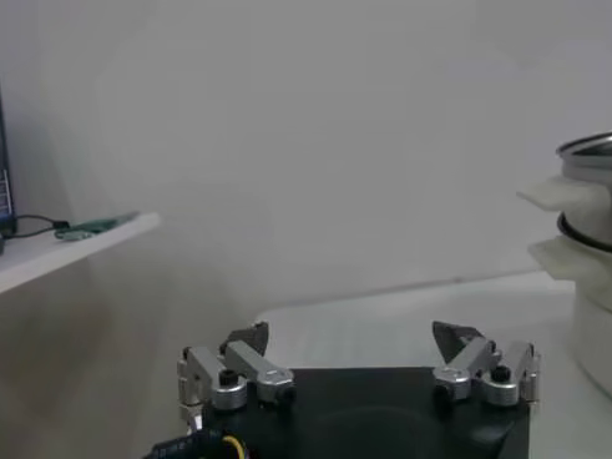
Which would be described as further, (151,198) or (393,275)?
(151,198)

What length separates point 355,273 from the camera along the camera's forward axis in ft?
2.305

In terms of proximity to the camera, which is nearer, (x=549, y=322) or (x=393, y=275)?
(x=549, y=322)

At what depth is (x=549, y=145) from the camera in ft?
1.975

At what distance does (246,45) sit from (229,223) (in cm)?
29.1

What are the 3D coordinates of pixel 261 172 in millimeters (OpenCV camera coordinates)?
(-74, -95, 693)

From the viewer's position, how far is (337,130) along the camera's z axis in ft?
2.150

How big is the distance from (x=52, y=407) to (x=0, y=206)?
444 mm

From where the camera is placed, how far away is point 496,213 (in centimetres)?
63.9

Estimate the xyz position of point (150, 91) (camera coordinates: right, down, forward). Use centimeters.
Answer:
(-25.8, -22.9, 69.7)

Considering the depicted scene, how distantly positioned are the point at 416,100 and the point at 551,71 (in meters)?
0.198

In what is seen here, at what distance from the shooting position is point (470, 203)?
0.643 m

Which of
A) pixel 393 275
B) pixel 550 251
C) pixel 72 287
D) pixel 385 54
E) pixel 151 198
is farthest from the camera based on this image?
pixel 72 287

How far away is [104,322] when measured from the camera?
81.2 cm

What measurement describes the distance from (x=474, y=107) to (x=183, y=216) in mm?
514

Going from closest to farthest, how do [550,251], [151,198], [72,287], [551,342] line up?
1. [550,251]
2. [551,342]
3. [151,198]
4. [72,287]

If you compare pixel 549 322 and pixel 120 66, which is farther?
pixel 120 66

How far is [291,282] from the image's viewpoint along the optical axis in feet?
2.385

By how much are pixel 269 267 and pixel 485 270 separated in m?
0.367

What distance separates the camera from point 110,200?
75.4 cm

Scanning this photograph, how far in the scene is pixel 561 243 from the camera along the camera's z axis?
0.360 metres

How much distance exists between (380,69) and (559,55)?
0.259 metres

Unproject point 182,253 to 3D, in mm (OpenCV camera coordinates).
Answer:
(-221, 44, 752)
